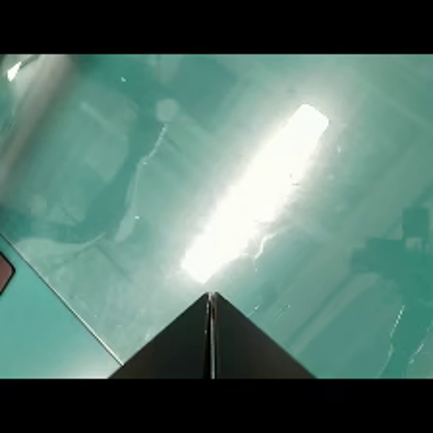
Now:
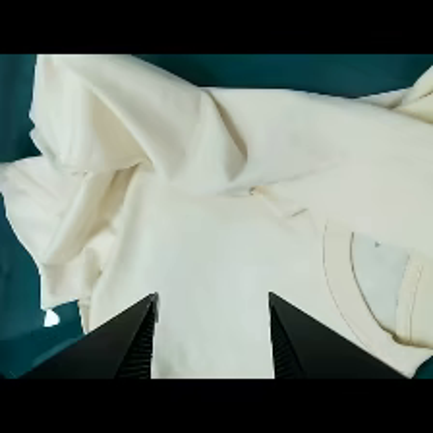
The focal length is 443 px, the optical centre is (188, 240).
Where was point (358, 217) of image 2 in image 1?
out of view
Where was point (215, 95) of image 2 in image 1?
out of view
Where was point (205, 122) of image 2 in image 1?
out of view
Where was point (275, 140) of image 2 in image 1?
out of view
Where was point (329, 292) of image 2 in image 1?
out of view
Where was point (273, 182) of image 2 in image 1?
out of view
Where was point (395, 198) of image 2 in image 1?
out of view
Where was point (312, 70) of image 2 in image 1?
out of view
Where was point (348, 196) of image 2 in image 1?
out of view
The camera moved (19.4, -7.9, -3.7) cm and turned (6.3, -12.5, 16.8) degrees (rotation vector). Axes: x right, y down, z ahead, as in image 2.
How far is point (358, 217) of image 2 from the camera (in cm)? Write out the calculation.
In image 1: out of view, so can't triangulate
Depth ≈ 33.2 cm
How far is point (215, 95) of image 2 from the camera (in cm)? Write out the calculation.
In image 1: out of view, so can't triangulate
Depth ≈ 39.2 cm
